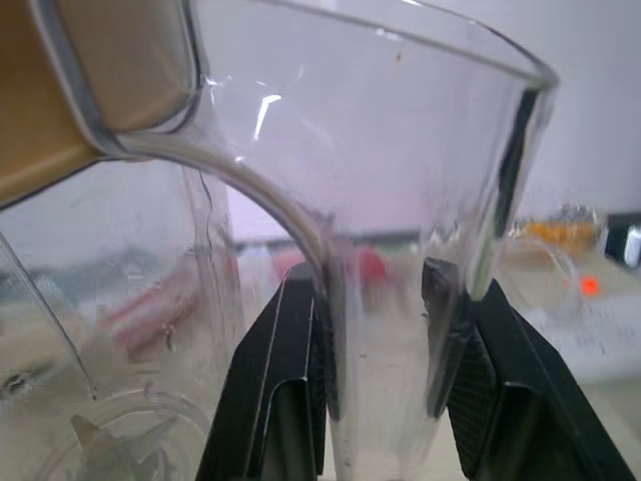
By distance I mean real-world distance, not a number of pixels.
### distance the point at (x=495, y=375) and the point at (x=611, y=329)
Roughly 40.3 centimetres.

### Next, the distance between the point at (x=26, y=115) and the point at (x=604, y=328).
Roughly 45.9 centimetres.

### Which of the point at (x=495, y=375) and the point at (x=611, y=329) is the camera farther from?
The point at (x=611, y=329).

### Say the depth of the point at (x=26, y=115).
Roughly 7.8 centimetres.

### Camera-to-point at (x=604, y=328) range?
Roughly 37.0 centimetres.

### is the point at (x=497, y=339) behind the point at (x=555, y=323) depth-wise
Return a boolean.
False

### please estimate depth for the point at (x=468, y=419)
Roughly 6.7 centimetres.

